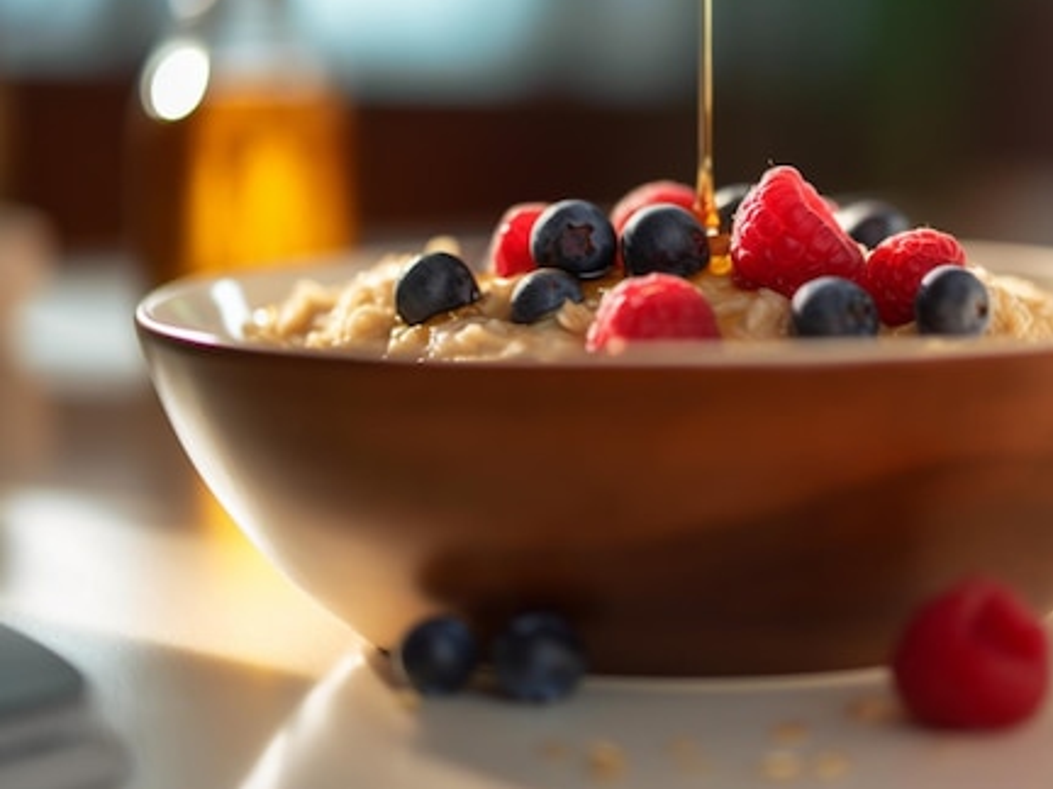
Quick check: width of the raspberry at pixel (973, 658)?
0.02 m
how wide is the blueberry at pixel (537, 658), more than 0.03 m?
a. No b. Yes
a
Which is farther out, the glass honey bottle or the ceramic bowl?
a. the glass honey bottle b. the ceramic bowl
a
